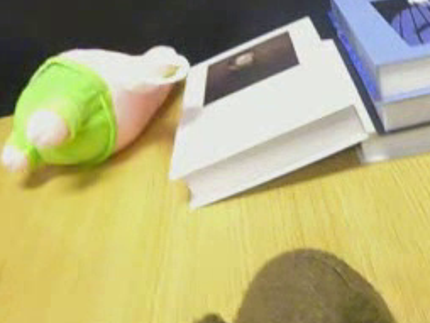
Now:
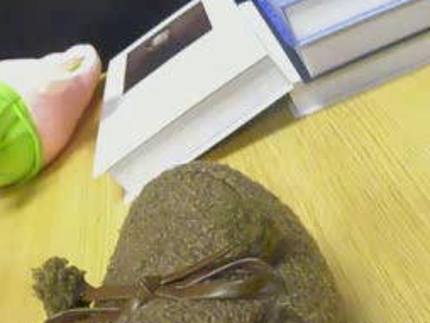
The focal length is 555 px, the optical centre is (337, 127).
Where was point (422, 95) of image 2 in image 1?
out of view
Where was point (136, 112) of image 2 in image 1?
[216, 128]
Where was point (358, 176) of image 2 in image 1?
[410, 227]
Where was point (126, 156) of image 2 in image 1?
[202, 168]
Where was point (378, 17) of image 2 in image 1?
out of view
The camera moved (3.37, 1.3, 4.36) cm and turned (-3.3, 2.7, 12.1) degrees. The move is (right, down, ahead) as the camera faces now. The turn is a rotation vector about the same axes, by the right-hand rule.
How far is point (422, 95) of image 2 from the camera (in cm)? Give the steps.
Same point in image 1: out of view, so can't triangulate
Depth ~ 39.8 cm
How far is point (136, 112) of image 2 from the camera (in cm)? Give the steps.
Same point in image 1: (216, 128)
Lens distortion: too large to triangulate
Depth ~ 43.4 cm
